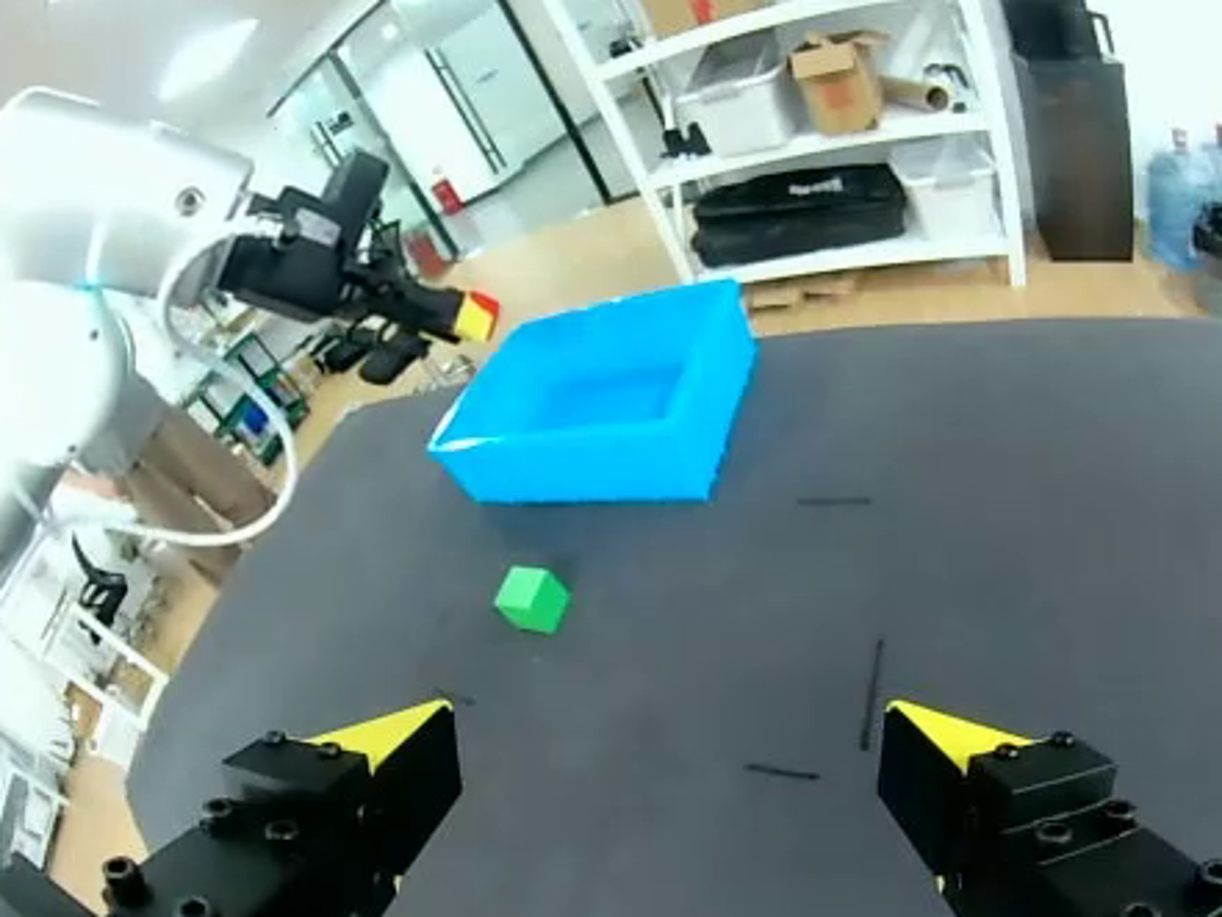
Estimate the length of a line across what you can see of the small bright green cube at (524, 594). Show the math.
Actual span ≈ 4.4 cm
Edges: (502, 583), (564, 614)
Apparent span = √((564 − 502)² + (614 − 583)²) = 69 px
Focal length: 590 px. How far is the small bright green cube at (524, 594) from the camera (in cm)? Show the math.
Distance = focal length × actual span ÷ apparent span = 590 × 4.4 ÷ 69 = 37.6 cm
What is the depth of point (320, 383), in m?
3.422
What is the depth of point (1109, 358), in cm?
32.6
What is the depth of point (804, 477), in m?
0.368
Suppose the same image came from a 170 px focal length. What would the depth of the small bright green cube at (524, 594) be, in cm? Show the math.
Distance = focal length × actual span ÷ apparent span = 170 × 4.4 ÷ 69 = 10.8 cm
